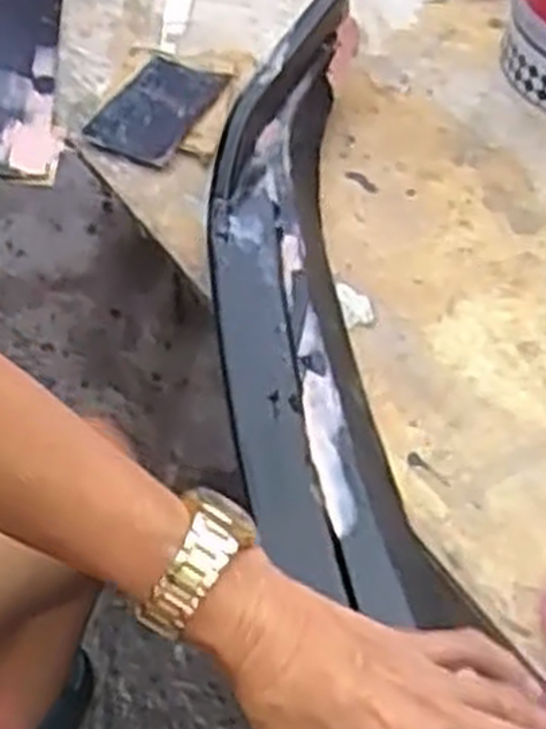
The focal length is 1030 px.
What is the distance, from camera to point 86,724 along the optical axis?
3.434ft

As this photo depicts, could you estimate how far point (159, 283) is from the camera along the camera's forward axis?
4.581 ft

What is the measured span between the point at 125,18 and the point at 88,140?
0.522 ft

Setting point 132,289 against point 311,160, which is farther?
point 132,289

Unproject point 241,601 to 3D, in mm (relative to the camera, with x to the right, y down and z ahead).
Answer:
(-14, 101, 451)

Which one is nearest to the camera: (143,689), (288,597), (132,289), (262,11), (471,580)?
(288,597)

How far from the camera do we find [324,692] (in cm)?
44.6

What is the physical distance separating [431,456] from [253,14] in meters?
0.452

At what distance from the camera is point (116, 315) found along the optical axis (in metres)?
1.352

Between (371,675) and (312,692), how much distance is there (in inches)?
1.10

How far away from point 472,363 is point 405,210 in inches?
5.45

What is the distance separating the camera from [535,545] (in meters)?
0.571

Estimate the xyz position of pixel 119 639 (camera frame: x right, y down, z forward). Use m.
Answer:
(-0.161, 0.285, 1.091)

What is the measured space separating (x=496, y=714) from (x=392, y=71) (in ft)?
1.708

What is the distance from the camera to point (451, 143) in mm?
765

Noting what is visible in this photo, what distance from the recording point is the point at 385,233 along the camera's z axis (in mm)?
708

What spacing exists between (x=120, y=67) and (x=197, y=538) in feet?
1.594

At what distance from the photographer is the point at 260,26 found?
0.858 metres

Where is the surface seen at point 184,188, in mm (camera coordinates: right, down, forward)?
(-65, -129, 750)

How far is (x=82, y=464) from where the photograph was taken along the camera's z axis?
42.8cm

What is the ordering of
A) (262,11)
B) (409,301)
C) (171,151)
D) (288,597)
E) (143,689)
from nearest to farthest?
(288,597)
(409,301)
(171,151)
(262,11)
(143,689)

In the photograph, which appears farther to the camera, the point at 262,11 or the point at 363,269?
the point at 262,11

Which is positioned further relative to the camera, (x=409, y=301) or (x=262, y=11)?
(x=262, y=11)
